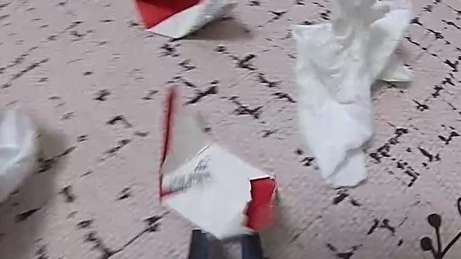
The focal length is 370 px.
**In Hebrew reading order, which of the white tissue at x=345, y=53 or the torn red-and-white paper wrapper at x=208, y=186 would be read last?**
the torn red-and-white paper wrapper

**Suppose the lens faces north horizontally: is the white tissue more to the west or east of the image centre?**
east

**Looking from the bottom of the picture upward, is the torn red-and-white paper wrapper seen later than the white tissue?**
no

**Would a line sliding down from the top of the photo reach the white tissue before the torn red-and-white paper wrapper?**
yes

